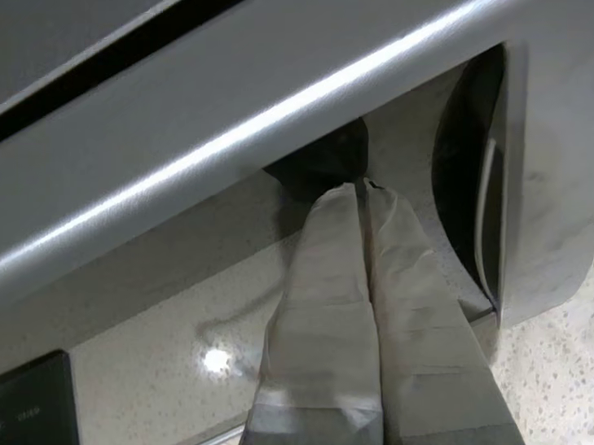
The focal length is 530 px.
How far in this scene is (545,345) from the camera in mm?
308

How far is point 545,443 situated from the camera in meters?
0.291

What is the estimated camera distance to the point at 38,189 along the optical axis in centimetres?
9.8

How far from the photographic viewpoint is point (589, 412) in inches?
11.36

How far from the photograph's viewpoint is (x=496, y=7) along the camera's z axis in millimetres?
88

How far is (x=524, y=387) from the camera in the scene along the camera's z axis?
0.998 feet
